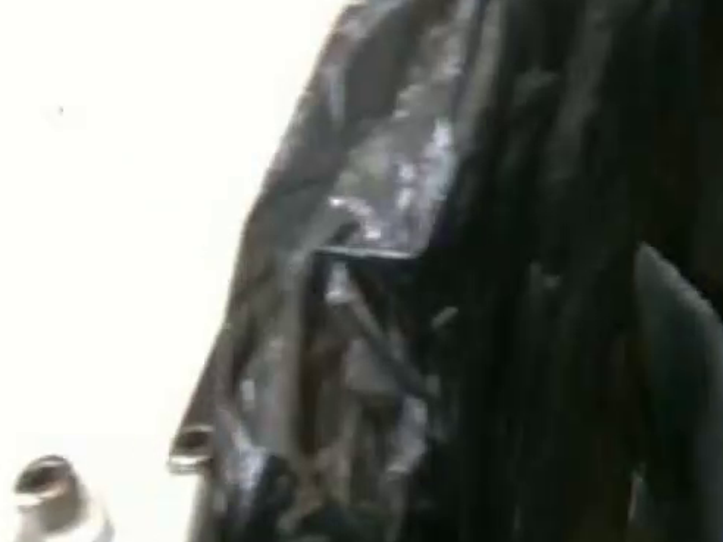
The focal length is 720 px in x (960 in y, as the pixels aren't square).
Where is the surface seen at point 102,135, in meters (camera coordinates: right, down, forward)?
(-0.128, -0.050, 0.370)

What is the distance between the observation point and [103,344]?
13.34 inches

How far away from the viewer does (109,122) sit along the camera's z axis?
0.371 metres

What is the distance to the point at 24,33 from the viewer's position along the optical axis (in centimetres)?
39.7

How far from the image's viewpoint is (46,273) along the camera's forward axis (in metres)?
0.356

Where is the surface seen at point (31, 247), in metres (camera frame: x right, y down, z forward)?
(-0.159, -0.008, 0.361)

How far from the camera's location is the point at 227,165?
350mm

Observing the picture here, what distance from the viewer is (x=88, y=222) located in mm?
358

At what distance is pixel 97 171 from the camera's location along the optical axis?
365 millimetres

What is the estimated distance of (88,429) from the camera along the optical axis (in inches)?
12.94

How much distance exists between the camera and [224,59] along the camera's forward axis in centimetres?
36.6

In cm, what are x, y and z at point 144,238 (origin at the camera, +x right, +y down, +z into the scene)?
(-10.1, -1.1, 34.9)
